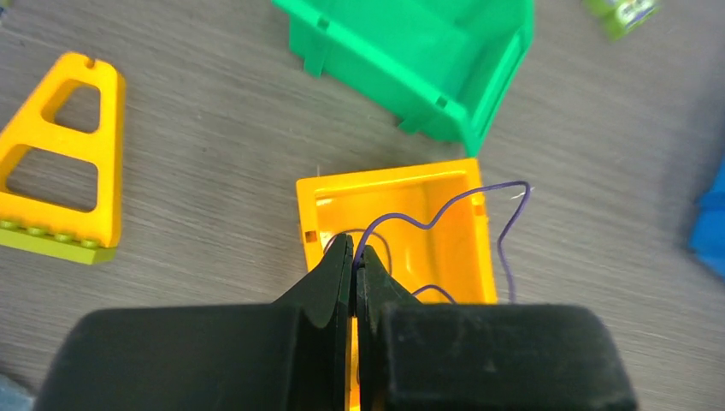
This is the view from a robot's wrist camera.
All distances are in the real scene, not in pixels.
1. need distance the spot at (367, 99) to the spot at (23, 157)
0.255 metres
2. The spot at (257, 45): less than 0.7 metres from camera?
Yes
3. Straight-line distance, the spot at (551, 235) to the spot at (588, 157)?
0.086 metres
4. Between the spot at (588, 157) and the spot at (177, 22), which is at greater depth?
The spot at (588, 157)
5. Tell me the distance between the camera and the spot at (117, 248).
0.268 metres
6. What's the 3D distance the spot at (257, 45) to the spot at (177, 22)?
0.062 metres
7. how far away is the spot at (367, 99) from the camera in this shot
0.311 metres
